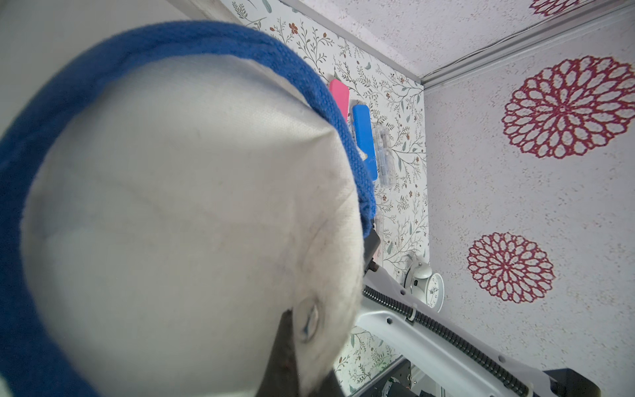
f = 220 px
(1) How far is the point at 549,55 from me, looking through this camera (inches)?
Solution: about 20.4 in
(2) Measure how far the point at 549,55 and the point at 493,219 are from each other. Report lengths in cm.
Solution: about 38.3 cm
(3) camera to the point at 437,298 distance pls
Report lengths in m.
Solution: about 0.614 m
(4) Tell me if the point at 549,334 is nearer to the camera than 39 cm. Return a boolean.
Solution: false
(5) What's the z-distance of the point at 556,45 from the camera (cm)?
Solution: about 50.9 cm
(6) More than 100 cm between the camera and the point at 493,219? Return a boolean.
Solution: false
